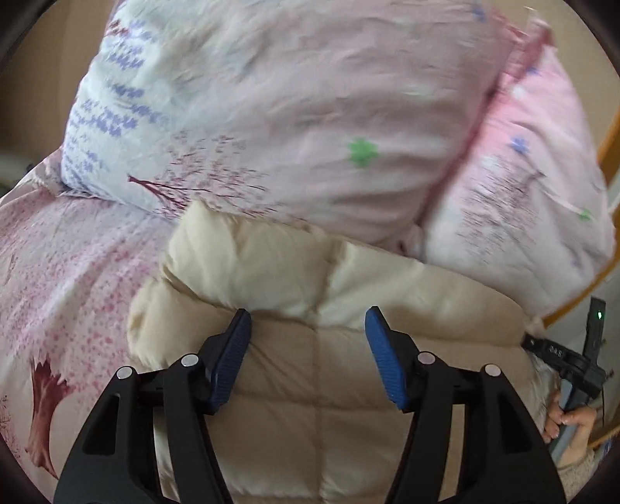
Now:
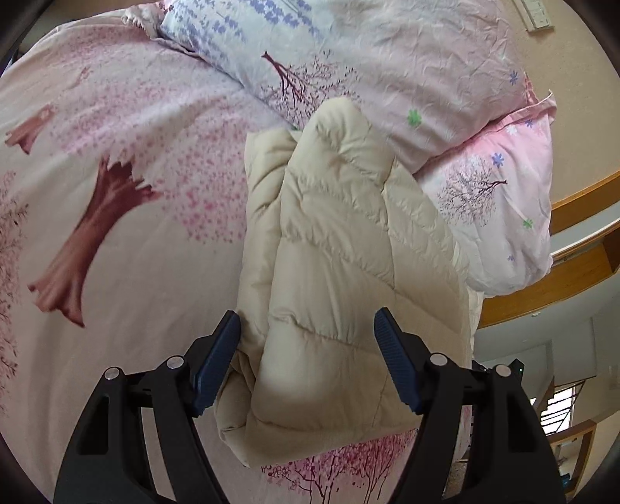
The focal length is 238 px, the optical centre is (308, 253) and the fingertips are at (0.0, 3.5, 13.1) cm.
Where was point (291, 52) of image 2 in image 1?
[147, 161]
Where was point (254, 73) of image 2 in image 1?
[136, 201]
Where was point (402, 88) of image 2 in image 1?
[319, 118]
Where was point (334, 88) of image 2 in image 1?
[215, 179]
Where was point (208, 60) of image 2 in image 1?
[104, 198]
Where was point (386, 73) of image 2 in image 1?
[274, 111]
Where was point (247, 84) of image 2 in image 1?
[143, 212]
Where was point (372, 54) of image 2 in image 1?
[240, 96]
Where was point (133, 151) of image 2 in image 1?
[46, 349]
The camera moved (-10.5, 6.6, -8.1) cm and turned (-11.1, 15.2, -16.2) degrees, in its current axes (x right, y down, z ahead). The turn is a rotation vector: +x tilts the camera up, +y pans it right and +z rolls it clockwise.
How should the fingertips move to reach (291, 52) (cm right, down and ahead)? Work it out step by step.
Same point in image 1: (147, 161)
Lens distortion: too large to triangulate
Estimated depth ≈ 16.7 cm
Right of the camera ≈ -1.7 cm
Down from the camera ≈ -19.1 cm
Offset = (right, down, depth) - fingertips = (-1.7, -19.1, 16.7) - (0.0, 3.5, 13.1) = (-1.7, -22.6, 3.6) cm
Between the fingers? no
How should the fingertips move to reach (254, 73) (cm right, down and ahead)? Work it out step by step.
Same point in image 1: (136, 201)
Lens distortion: too large to triangulate
Estimated depth ≈ 18.5 cm
Right of the camera ≈ -5.5 cm
Down from the camera ≈ -18.0 cm
Offset = (right, down, depth) - fingertips = (-5.5, -18.0, 18.5) - (0.0, 3.5, 13.1) = (-5.5, -21.5, 5.4) cm
Between the fingers? no
